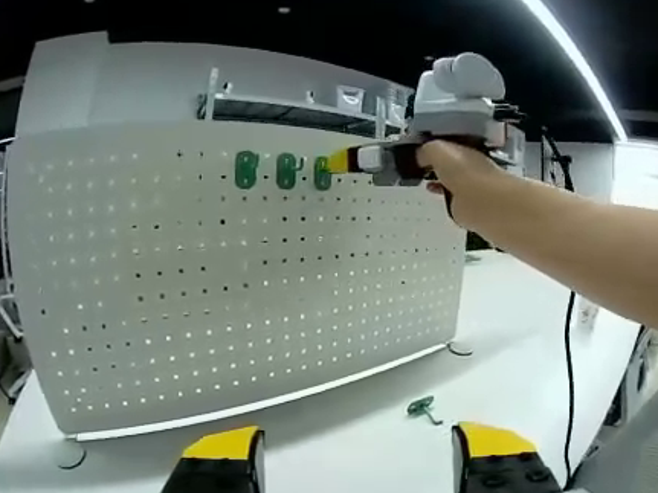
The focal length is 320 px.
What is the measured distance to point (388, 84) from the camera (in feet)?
11.743

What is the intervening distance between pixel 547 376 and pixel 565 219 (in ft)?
1.439

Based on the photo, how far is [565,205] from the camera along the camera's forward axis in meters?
0.172

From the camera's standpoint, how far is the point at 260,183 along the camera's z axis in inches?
14.58

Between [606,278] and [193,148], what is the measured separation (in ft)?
1.287

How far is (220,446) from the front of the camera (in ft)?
0.273

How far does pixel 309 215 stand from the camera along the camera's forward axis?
1.342 ft

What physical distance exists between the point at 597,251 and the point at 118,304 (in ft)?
1.428

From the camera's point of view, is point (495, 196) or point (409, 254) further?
point (409, 254)

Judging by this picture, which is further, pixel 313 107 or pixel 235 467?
pixel 313 107

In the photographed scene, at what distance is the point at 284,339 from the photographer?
1.357 ft

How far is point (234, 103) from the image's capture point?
2.192m

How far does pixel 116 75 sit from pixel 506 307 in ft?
10.499

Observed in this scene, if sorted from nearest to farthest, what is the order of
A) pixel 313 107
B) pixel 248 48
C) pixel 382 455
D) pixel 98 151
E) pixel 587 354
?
pixel 98 151 < pixel 382 455 < pixel 587 354 < pixel 313 107 < pixel 248 48

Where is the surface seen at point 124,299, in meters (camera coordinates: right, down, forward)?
(-0.228, 0.053, 0.303)

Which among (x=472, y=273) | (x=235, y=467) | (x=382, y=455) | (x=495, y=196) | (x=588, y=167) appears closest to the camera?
(x=235, y=467)

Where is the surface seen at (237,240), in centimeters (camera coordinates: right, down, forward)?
(-10.7, -0.8, 36.6)

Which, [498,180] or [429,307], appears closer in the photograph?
[498,180]

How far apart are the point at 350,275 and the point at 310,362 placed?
137mm

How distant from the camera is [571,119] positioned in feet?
12.555

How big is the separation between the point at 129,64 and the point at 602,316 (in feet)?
11.491

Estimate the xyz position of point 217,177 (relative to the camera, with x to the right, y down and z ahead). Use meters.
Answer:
(-0.125, -0.078, 0.343)

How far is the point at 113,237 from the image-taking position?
0.291 metres
